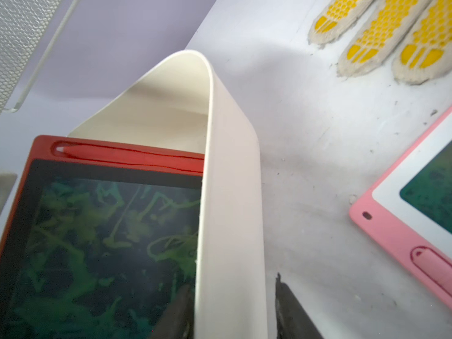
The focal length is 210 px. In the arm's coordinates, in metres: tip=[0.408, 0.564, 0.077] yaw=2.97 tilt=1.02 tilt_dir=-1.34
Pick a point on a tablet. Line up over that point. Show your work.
Tablet: pixel (443, 211)
Where the gripper would land: (232, 296)
Gap right in the image: about 0.092 m
Gap up in the image: about 0.035 m
Image right, in the arm's axes = (cos(yaw), sin(yaw)) = (cos(2.97), sin(2.97)) = (-0.985, 0.171)
Image up, in the arm's axes = (-sin(yaw), cos(yaw)) = (-0.171, -0.985)
Move = gap right * image right + gap up * image up = 0.092 * (-0.985, 0.171) + 0.035 * (-0.171, -0.985) = (-0.097, -0.019) m
Target = tip + move = (0.408, 0.564) + (-0.097, -0.019) = (0.311, 0.545) m
Length of the move = sqrt((-0.097)^2 + (-0.019)^2) = 0.099 m
Lined up to begin with (within 0.02 m)? 0.099 >= 0.02, so no
